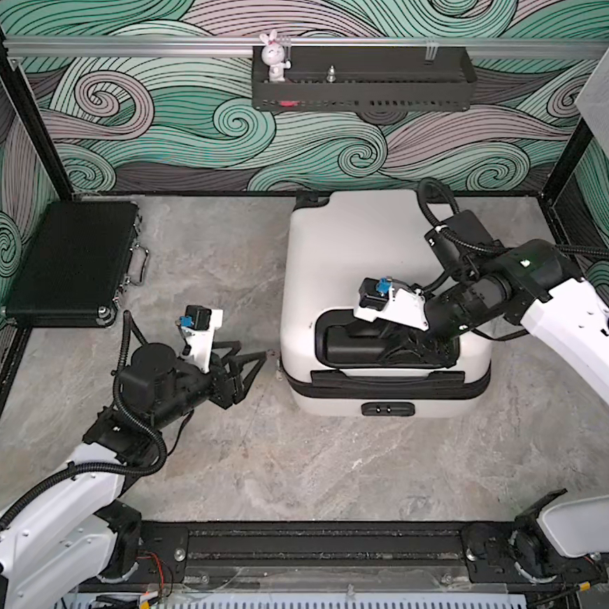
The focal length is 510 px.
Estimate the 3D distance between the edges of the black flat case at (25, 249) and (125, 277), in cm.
23.2
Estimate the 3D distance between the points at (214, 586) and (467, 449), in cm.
44.8
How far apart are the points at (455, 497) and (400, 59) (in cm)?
77.0
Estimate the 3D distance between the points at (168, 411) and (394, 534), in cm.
40.1
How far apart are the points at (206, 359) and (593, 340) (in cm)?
47.8
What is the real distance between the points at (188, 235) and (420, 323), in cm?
66.8
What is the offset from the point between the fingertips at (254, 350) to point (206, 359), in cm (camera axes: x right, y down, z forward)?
-6.3, -0.8, -8.8
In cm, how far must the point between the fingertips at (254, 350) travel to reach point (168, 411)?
17.4
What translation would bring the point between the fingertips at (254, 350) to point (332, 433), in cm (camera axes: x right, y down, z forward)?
12.9, 15.7, 6.1
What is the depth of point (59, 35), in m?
0.970
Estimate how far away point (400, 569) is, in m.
0.737
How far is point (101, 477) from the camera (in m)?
0.560
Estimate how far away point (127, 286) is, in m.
1.048
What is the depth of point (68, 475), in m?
0.545
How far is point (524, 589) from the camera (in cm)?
72.1
